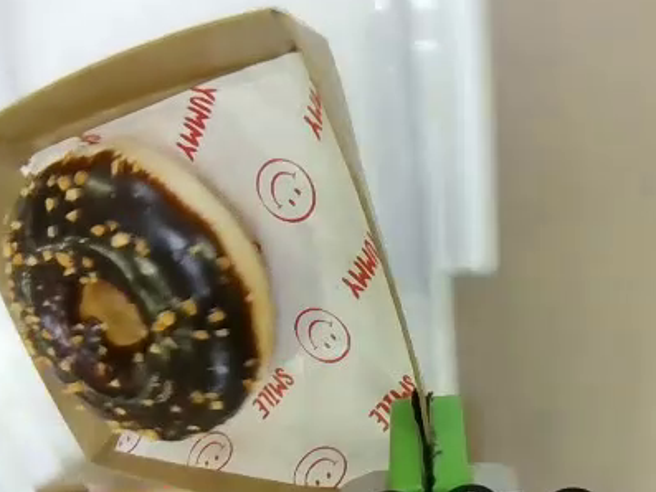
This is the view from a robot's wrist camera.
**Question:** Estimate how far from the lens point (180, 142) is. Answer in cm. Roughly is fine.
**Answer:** 16 cm.

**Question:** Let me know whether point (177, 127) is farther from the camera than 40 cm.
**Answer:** No.

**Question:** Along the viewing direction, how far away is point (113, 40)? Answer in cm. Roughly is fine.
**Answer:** 18 cm.

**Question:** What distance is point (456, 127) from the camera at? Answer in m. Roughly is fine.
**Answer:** 0.21 m.

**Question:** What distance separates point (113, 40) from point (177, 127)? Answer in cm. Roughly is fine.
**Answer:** 5 cm.

